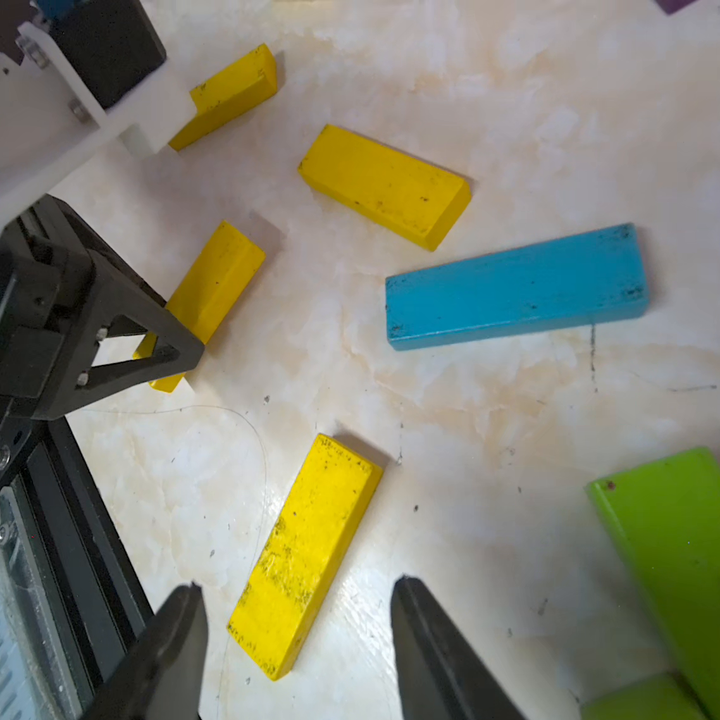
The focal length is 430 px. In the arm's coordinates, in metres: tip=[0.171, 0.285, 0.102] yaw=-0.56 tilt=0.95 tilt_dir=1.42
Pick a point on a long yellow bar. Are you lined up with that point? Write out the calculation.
Long yellow bar: pixel (307, 552)
Where the gripper would land if it went straight down: (410, 582)
Gap right in the picture ≈ -0.039 m
Gap up in the picture ≈ 0.010 m
Picture right, in the arm's axes = (cos(yaw), sin(yaw)) = (cos(-0.56), sin(-0.56)) = (0.847, -0.531)
Picture up, in the arm's axes = (-sin(yaw), cos(yaw)) = (0.531, 0.847)
Move = gap right × picture right + gap up × picture up = -0.039 × (0.847, -0.531) + 0.010 × (0.531, 0.847) = (-0.028, 0.029) m
New position = tip + move = (0.171, 0.285) + (-0.028, 0.029) = (0.143, 0.314) m
Distance to move = √((-0.028)² + 0.029²) = 0.040 m
Lined up (within 0.02 m)? 0.040 ≥ 0.02, so no
